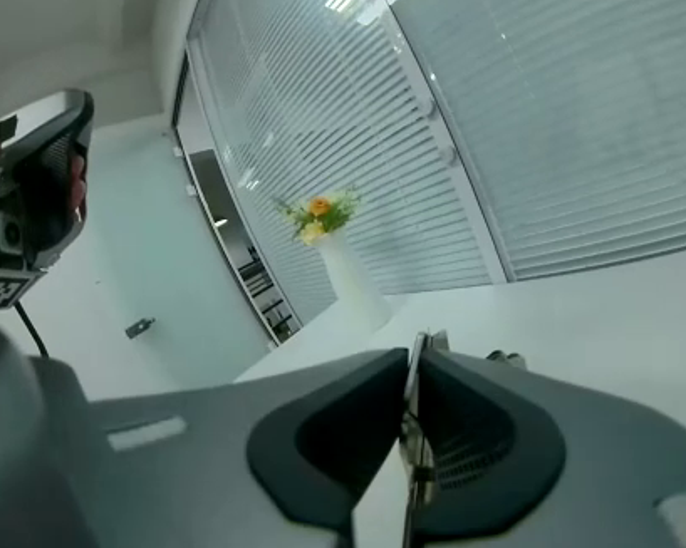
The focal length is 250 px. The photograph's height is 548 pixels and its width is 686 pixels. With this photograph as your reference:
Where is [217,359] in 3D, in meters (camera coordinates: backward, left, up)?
(-1.954, 0.974, -0.664)

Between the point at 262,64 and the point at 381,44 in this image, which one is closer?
the point at 381,44

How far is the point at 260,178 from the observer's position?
998mm

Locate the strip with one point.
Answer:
(418, 389)

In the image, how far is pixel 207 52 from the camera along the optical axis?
957 mm

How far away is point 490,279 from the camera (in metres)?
0.472

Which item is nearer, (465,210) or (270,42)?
(465,210)

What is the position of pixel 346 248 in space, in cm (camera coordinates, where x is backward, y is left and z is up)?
(-55.0, -0.6, 5.3)

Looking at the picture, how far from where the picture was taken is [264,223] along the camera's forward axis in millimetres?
1150

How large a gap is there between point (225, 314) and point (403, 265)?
1.801 metres

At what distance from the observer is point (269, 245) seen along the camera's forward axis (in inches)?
47.64

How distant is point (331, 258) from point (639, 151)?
599 millimetres

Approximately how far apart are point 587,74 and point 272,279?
1390mm

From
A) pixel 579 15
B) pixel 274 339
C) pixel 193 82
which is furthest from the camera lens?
pixel 274 339

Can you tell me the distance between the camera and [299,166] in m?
0.784

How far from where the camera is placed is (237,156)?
1084 millimetres

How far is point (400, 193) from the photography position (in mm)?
553

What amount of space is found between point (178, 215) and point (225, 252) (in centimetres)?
47.5
